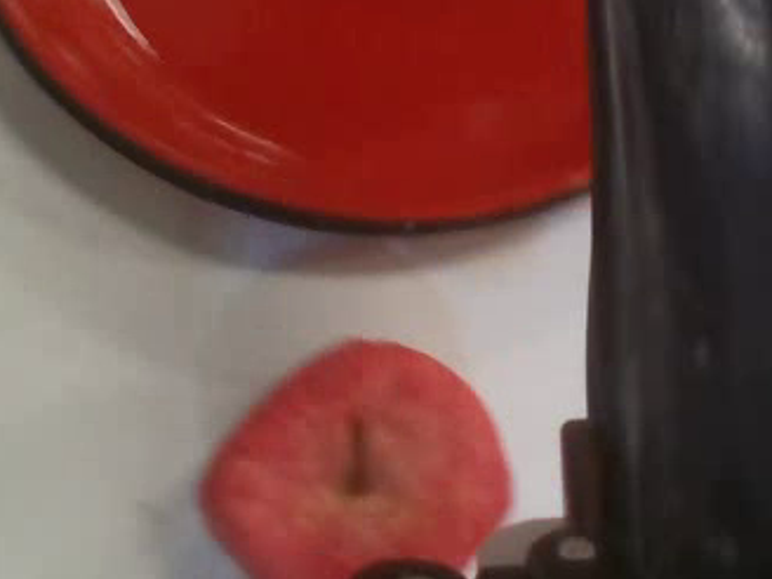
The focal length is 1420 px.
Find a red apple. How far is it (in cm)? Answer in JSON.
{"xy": [368, 464], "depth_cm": 32.1}
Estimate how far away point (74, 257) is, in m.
0.388
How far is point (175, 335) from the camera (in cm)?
38.4
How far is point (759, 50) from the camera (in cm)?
16.5
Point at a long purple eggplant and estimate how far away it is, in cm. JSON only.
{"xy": [728, 323], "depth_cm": 16.3}
